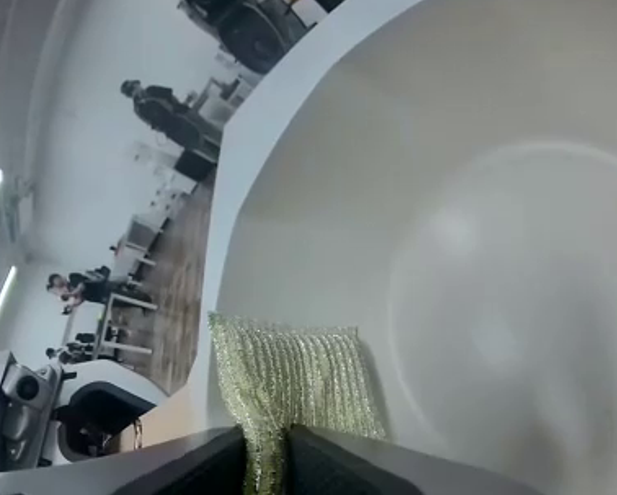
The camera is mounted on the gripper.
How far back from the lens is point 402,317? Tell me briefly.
Looks like 5.8 inches.
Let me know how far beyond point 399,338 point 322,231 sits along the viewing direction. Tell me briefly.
by 1.2 inches
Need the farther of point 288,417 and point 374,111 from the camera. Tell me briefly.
Farther: point 374,111
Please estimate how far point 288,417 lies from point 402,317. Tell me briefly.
I'd say 3.6 inches.
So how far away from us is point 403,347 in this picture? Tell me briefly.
Estimated at 5.4 inches.
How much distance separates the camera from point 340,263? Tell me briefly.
Roughly 6.6 inches.
